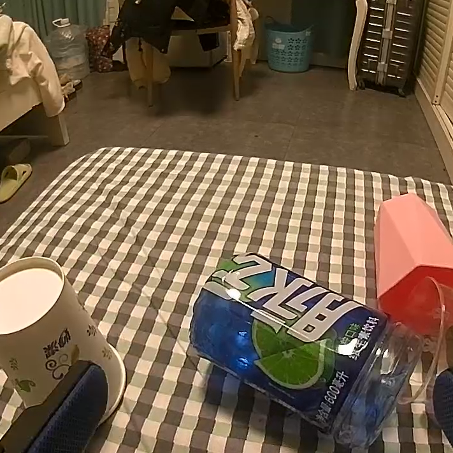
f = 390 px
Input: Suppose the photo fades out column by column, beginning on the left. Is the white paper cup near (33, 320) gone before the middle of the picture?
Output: Yes.
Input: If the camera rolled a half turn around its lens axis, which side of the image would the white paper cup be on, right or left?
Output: Right.
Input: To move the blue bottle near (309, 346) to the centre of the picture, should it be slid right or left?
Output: Left.
